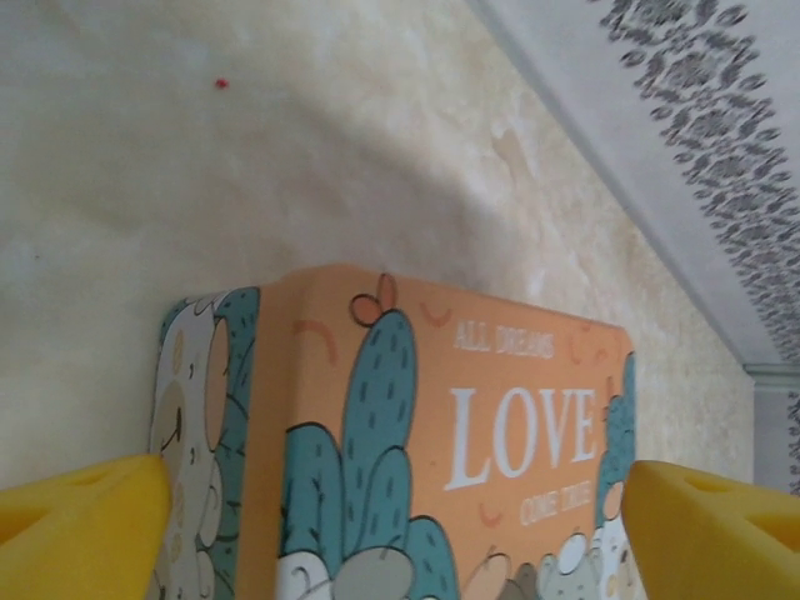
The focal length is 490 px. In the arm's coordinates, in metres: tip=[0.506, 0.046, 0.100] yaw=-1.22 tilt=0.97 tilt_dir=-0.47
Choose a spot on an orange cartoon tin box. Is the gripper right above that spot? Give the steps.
Orange cartoon tin box: pixel (373, 436)
Spot straight below the gripper: (364, 477)
Offset right in the image ≈ 0.002 m
Offset up in the image ≈ 0.008 m
Image right, in the arm's axes = (cos(yaw), sin(yaw)) = (cos(-1.22), sin(-1.22)) = (0.344, -0.939)
Image up, in the arm's axes = (-sin(yaw), cos(yaw)) = (0.939, 0.344)
Move = offset right × image right + offset up × image up = 0.002 × (0.344, -0.939) + 0.008 × (0.939, 0.344) = (0.008, 0.001) m
Goal = tip + move = (0.506, 0.046) + (0.008, 0.001) = (0.514, 0.047) m
Length of the move = √(0.008² + 0.001²) = 0.008 m
Lined up (within 0.02 m)? 0.008 < 0.02, so yes
